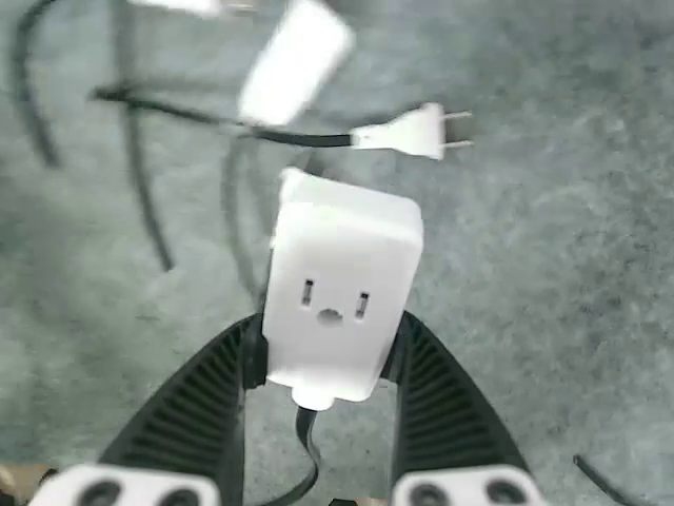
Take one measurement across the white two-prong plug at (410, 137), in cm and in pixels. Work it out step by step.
True size ≈ 2.0 cm
Edges: (408, 154), (414, 108)
Apparent size = √((414 - 408)² + (154 - 108)²) = 46 px
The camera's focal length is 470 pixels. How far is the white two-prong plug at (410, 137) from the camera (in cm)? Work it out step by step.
Depth = focal length × true size / apparent size = 470 × 2.0 / 46 = 20.4 cm
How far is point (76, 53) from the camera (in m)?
0.22
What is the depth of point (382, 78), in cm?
21.8
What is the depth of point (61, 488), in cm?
7.1
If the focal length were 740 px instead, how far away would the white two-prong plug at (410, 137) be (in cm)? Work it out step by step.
Depth = focal length × true size / apparent size = 740 × 2.0 / 46 = 32.2 cm
